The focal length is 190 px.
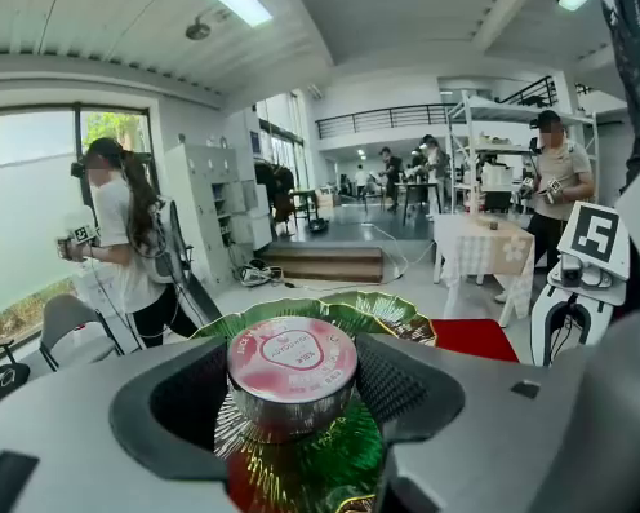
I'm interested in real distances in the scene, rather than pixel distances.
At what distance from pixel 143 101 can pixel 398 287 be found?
12.412 ft

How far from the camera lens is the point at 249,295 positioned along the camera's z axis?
2.259 m

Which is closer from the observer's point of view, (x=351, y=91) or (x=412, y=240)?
(x=412, y=240)

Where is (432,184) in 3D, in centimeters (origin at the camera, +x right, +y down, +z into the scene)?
(192.8, -117.2, 298.7)

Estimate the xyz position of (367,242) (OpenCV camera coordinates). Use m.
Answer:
(0.703, -0.205, 2.900)

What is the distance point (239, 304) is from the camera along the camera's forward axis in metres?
2.091

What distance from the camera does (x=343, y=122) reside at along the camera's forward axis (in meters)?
4.843

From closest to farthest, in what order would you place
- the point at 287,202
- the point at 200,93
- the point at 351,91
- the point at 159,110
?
the point at 159,110, the point at 200,93, the point at 287,202, the point at 351,91

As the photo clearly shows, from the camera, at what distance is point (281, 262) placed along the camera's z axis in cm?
285.2

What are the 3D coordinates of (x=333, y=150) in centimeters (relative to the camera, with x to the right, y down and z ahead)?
(45.5, -304.6, 519.5)

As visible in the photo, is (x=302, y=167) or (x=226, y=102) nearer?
(x=226, y=102)

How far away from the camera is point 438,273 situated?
2.022m

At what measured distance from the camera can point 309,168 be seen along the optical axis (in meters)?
5.389

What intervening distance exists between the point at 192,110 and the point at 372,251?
329.3cm

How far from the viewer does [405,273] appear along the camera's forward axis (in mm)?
2360

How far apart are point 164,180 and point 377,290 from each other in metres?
2.932

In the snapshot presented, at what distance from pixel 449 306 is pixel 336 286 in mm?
1246

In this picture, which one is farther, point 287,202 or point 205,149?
point 287,202

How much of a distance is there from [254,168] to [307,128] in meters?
3.057

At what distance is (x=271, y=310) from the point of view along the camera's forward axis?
0.193 meters

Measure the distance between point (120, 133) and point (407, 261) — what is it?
160.13 inches

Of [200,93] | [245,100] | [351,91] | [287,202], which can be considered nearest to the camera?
[200,93]

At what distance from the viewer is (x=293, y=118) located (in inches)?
188.95
